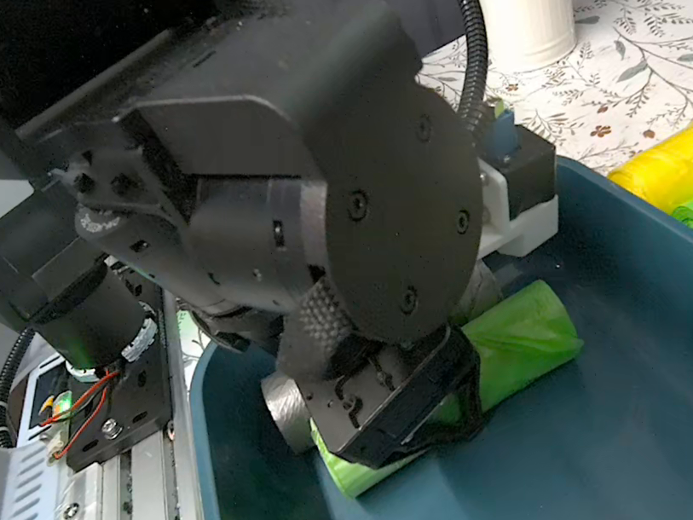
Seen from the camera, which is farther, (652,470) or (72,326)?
(72,326)

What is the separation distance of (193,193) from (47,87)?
0.137ft

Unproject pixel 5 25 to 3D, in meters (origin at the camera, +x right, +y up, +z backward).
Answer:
(-0.072, 0.048, -0.140)

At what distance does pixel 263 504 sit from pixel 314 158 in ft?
0.753

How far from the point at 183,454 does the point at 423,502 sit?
172 mm

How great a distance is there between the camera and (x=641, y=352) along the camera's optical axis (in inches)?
11.48

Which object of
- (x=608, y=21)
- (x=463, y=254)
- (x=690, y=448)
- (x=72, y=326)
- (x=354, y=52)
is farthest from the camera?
(x=608, y=21)

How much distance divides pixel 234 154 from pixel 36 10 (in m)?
0.061

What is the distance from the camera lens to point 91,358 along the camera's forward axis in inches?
17.98

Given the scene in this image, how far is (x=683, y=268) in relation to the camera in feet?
0.826

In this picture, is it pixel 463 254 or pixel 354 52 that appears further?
pixel 463 254

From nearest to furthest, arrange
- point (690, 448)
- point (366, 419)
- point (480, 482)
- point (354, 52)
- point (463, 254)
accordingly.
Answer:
1. point (354, 52)
2. point (463, 254)
3. point (366, 419)
4. point (690, 448)
5. point (480, 482)

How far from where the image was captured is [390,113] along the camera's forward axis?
0.395 ft

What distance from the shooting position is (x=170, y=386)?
44.4 centimetres

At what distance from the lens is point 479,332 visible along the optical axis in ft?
0.969

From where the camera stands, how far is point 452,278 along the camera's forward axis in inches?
5.62

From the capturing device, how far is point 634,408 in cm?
27.2

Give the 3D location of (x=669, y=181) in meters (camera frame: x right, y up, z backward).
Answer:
(0.195, 0.045, -0.318)

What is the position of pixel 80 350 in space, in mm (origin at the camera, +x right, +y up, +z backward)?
(-185, -61, -452)

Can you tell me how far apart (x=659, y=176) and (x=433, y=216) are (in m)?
0.256

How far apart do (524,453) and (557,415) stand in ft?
0.085

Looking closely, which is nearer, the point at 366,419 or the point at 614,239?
the point at 366,419

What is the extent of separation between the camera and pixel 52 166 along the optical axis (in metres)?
0.156
